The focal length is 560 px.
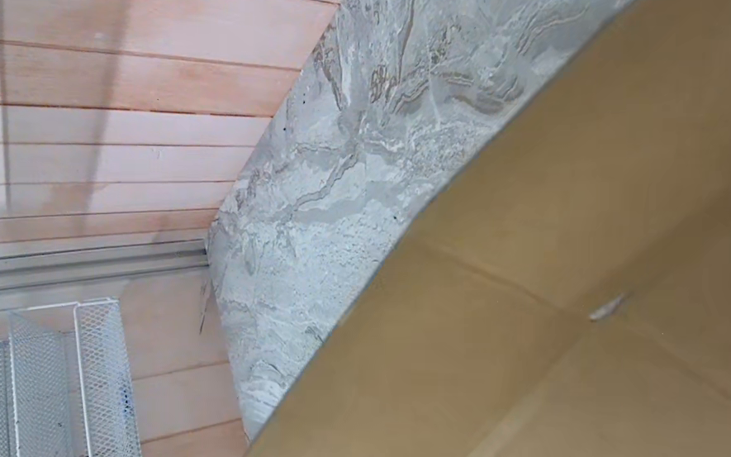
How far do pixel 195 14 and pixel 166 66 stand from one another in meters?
0.058

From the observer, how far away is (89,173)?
0.524 m

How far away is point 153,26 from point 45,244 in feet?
1.126

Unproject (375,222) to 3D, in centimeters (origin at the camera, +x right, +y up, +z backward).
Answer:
(0.3, 0.3, -40.3)

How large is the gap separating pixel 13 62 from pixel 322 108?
0.236m

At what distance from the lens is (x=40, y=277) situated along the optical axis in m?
0.616

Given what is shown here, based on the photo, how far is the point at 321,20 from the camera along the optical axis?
1.456 ft

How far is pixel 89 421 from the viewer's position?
510mm

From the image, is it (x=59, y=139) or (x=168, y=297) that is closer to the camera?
(x=59, y=139)

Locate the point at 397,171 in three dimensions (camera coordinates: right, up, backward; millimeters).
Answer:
(17, 35, -377)

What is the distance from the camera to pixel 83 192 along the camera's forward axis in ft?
1.801

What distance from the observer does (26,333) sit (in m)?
0.582

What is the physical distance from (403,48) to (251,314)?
1.146 ft

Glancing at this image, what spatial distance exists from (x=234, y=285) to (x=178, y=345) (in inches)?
5.28

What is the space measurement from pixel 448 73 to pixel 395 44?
5.5 centimetres

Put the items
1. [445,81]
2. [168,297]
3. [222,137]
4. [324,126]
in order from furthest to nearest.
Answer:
[168,297]
[222,137]
[324,126]
[445,81]

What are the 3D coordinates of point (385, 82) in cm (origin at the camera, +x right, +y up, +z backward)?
(0.9, 9.0, -38.0)

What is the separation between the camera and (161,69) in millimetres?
441

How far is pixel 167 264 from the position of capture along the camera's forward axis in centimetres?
69.7

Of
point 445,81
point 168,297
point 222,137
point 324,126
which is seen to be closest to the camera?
point 445,81

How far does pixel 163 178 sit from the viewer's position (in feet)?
1.894
